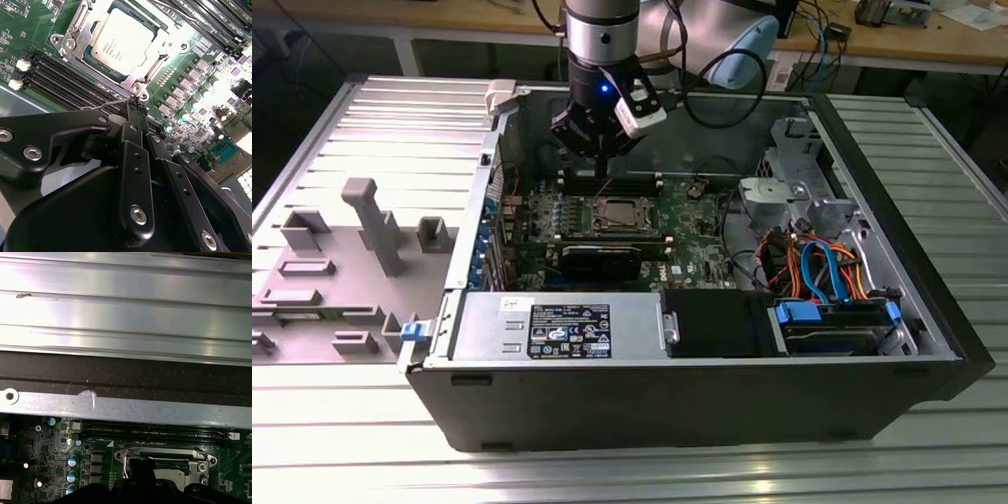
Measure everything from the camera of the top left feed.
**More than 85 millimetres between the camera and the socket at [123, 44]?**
Yes.

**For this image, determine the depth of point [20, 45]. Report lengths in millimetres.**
177 millimetres.

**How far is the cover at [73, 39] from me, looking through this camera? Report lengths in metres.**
0.170 metres.

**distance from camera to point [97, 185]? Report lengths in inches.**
3.0 inches.

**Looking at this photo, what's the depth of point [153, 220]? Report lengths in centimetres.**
6.5 centimetres.

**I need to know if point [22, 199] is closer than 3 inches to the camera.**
Yes.

